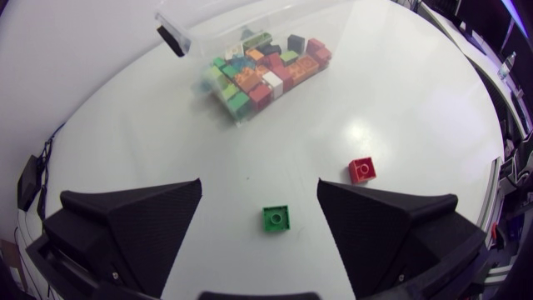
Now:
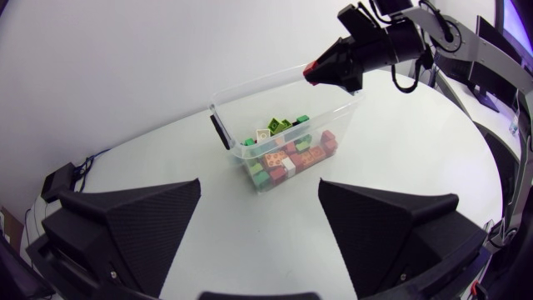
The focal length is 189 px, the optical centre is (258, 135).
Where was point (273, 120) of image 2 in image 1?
[246, 30]
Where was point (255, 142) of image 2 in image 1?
[225, 61]
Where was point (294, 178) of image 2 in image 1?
[283, 98]
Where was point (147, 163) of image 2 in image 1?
[101, 122]
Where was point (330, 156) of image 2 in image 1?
[323, 69]
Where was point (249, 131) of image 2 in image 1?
[214, 48]
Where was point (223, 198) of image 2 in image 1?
[193, 140]
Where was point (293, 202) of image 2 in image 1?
[287, 129]
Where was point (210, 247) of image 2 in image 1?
hidden
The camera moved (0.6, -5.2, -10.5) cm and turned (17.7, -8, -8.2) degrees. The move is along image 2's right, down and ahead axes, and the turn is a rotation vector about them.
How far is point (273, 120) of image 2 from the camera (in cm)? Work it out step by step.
Same point in image 1: (246, 30)
Lens distortion: too large to triangulate
Depth by eye ≈ 47.6 cm
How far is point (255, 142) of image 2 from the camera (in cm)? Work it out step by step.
Same point in image 1: (225, 61)
Lens distortion: too large to triangulate
Depth by eye ≈ 49.0 cm
